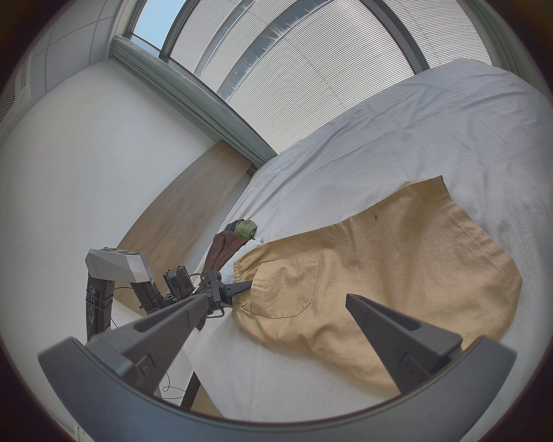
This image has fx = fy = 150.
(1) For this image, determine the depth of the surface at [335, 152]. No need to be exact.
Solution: Roughly 52 cm from the viewpoint.
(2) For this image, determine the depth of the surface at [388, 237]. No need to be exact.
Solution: Roughly 19 cm from the viewpoint.
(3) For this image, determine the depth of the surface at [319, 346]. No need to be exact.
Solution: Roughly 15 cm from the viewpoint.
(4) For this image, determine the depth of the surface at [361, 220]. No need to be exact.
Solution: Roughly 24 cm from the viewpoint.
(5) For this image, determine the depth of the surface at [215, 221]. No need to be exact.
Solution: Roughly 107 cm from the viewpoint.
